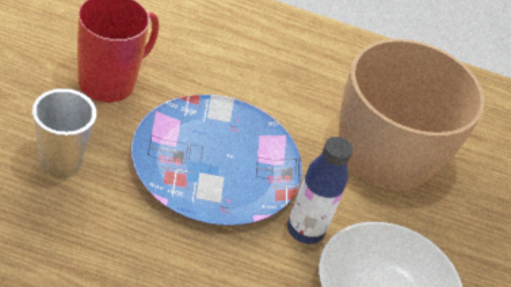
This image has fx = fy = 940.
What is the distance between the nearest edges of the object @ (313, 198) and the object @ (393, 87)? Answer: Approximately 7.3 cm.
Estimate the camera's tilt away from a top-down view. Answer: Approximately 44°.
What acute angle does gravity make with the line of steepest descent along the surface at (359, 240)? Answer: Approximately 43°.
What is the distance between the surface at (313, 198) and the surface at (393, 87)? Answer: Approximately 25.8 cm.
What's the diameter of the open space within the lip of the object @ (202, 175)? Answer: Approximately 20.3 cm.
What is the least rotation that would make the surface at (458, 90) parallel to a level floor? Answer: Approximately 86°.
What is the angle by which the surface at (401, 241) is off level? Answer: Approximately 50°.
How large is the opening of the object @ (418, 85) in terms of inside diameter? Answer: Approximately 15.1 cm.
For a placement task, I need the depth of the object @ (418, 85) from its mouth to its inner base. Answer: Approximately 11.9 cm.
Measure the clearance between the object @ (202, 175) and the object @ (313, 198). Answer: Approximately 1.0 cm.
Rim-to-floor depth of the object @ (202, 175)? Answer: Approximately 1.2 cm.
